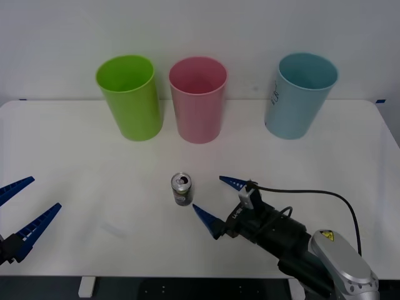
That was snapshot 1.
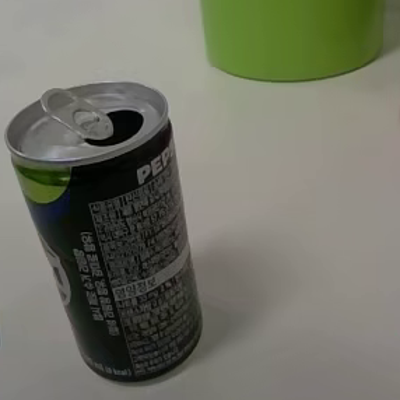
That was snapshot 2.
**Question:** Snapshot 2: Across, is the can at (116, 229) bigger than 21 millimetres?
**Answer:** yes

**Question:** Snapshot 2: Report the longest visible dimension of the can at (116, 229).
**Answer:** 112 millimetres

